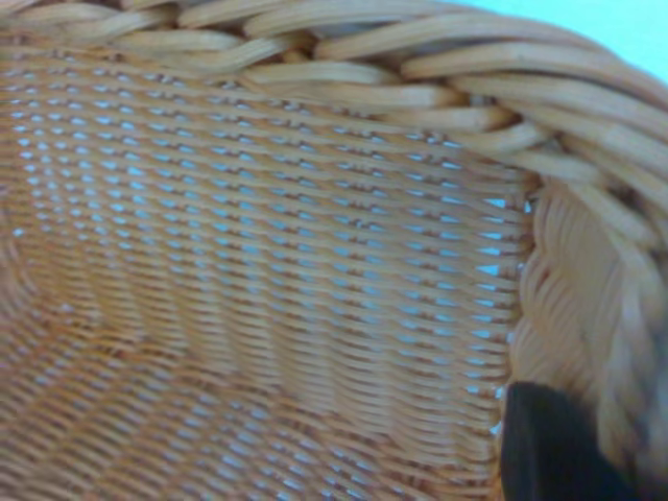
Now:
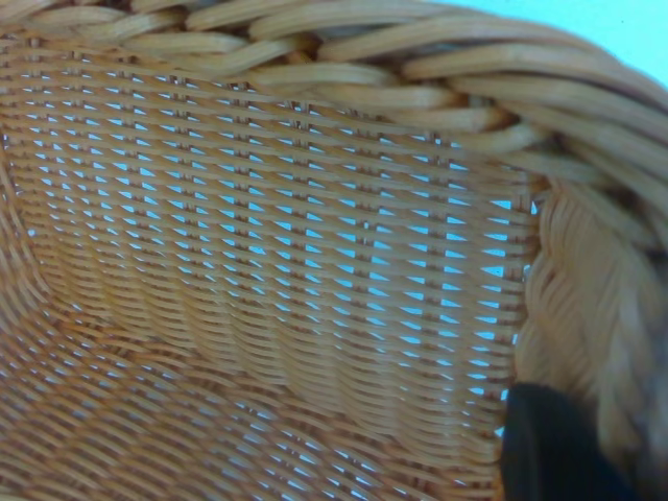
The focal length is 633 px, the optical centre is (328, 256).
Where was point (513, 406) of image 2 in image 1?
on the gripper
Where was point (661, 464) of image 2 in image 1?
on the gripper
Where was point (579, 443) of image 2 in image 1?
on the gripper
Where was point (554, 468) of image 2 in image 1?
on the gripper
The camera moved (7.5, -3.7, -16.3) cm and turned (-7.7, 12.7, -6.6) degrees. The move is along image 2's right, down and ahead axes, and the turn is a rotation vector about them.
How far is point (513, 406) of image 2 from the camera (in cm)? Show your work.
Match in image 1: it moves with the camera, so can't triangulate
Depth ≈ 12.0 cm
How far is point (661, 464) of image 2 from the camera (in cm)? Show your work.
Match in image 1: it moves with the camera, so can't triangulate
Depth ≈ 10.7 cm
